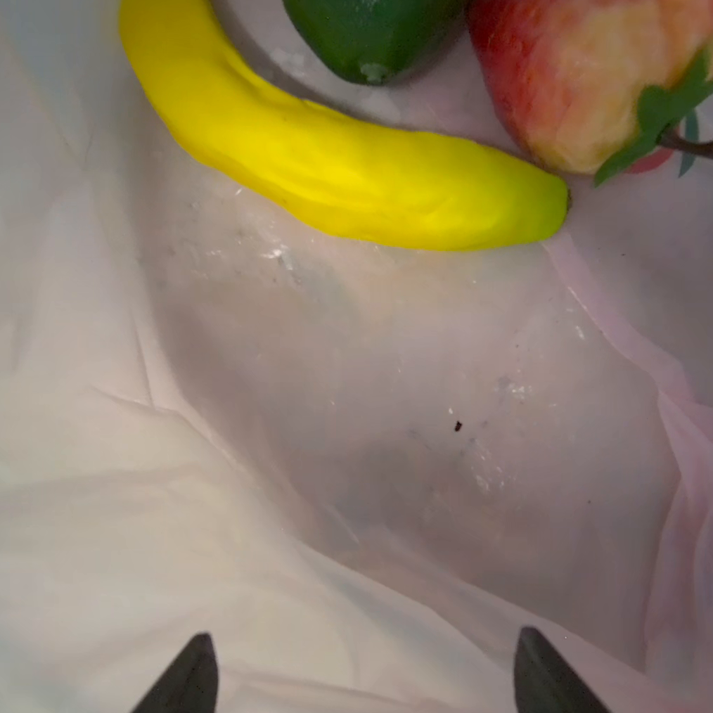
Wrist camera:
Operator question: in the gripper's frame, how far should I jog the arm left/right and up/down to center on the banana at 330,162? left 0.3 inches, up 3.0 inches
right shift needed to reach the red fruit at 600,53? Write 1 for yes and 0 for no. 1
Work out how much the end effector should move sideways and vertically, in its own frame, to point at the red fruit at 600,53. right 2.6 inches, up 4.1 inches
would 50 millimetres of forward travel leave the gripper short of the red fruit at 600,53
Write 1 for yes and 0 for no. 1
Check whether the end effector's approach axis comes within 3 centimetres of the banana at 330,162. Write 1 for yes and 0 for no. 0
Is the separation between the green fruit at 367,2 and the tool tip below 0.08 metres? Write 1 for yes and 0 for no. 0
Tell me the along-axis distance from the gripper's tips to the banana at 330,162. 4.0 inches
